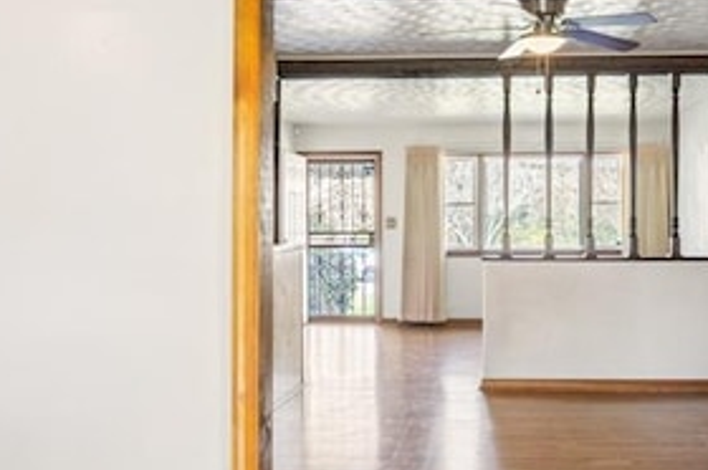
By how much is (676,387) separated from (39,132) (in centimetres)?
456

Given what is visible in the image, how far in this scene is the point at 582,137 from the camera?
366 inches

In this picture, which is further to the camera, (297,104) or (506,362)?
(297,104)

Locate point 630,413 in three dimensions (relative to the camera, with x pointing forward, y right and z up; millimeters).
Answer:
(5137, 1759, -1129)

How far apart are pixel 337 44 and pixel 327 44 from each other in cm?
7

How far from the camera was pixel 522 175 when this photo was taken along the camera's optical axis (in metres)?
9.69

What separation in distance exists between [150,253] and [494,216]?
7.27 m

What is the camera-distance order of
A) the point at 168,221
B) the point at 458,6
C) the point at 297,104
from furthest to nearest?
1. the point at 297,104
2. the point at 458,6
3. the point at 168,221

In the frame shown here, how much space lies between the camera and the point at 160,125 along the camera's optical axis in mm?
2922

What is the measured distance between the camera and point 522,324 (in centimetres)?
600

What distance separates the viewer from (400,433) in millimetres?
4821

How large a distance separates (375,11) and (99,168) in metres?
2.49

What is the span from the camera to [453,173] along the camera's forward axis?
9826 mm

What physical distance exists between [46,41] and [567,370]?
4.23 m

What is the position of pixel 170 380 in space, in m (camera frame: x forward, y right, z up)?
(2.93, -0.60, -0.49)

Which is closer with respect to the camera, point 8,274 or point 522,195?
point 8,274

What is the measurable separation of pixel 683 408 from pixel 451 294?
184 inches

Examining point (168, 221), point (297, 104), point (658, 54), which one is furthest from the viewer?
point (297, 104)

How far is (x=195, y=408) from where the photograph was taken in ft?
9.56

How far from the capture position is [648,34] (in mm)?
5387

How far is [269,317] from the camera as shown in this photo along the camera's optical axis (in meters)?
3.03

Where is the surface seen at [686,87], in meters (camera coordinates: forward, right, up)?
(7.46, 3.10, 1.38)

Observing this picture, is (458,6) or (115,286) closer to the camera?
(115,286)
